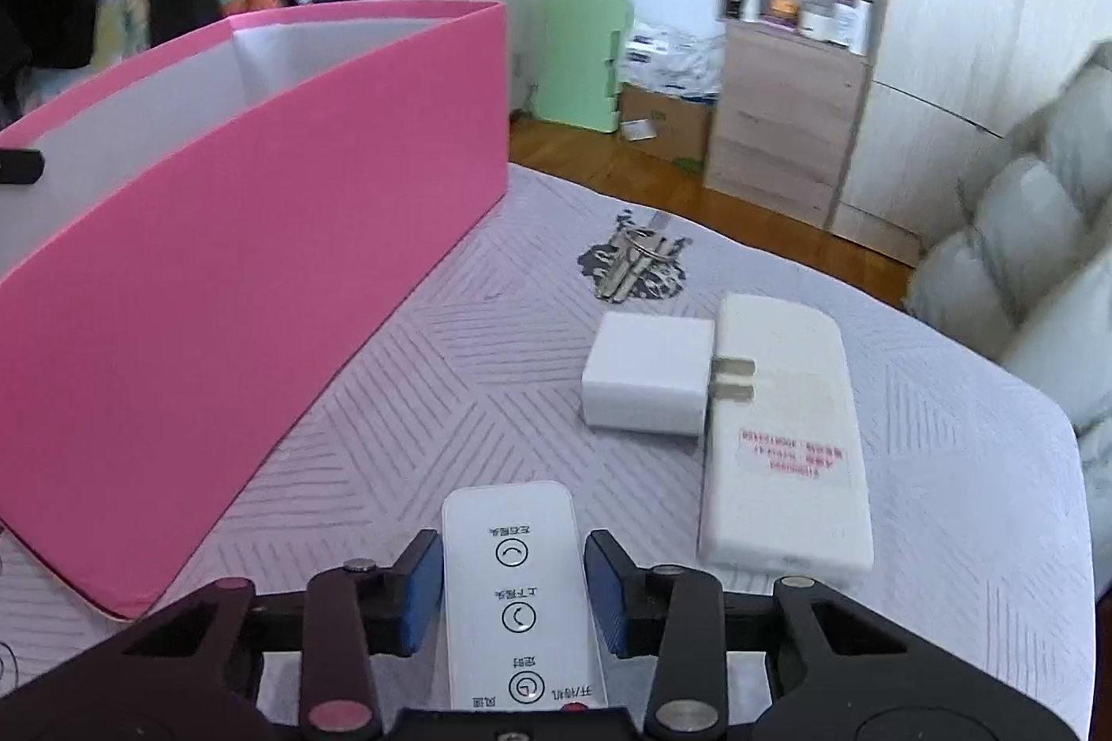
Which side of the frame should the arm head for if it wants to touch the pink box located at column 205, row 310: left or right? left
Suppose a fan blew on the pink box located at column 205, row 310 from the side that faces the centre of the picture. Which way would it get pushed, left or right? left
